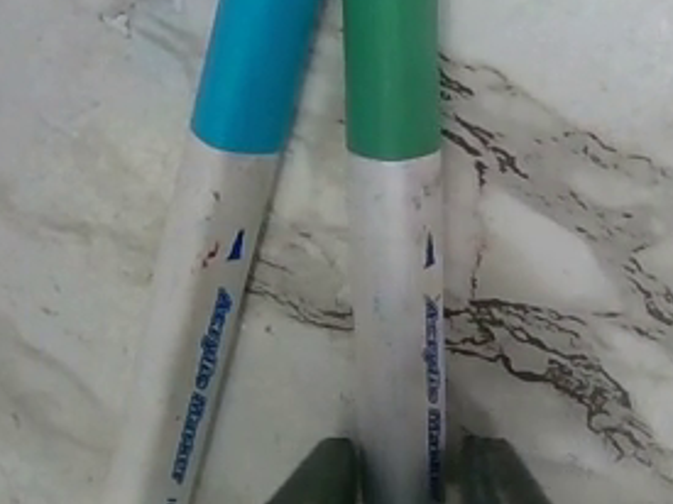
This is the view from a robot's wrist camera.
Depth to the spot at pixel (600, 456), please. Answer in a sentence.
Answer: The estimated depth of the spot at pixel (600, 456) from the camera is 14.5 centimetres.
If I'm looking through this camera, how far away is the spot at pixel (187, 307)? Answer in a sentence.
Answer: Measured from the camera, the spot at pixel (187, 307) is 13.9 centimetres away.
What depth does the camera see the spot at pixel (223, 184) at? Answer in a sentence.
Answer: The spot at pixel (223, 184) has a depth from the camera of 13.1 centimetres.
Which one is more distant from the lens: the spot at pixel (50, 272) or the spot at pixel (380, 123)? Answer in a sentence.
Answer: Out of the spot at pixel (50, 272) and the spot at pixel (380, 123), the one further from the camera is the spot at pixel (50, 272).
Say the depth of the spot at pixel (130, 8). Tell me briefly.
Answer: The depth of the spot at pixel (130, 8) is 13.7 centimetres.
